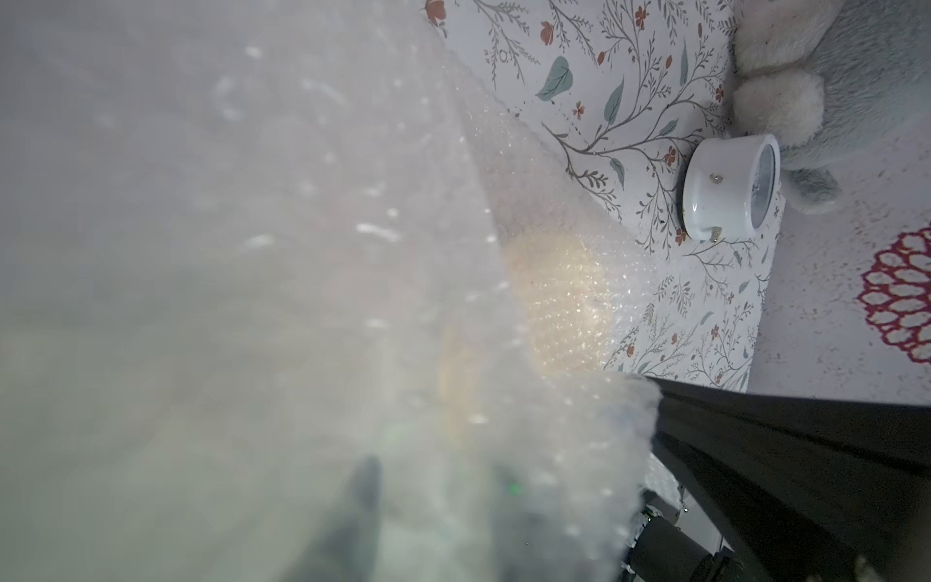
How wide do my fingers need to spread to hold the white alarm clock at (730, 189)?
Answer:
Around 9.2cm, I'd say.
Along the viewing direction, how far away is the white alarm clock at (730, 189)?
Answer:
27.1cm.
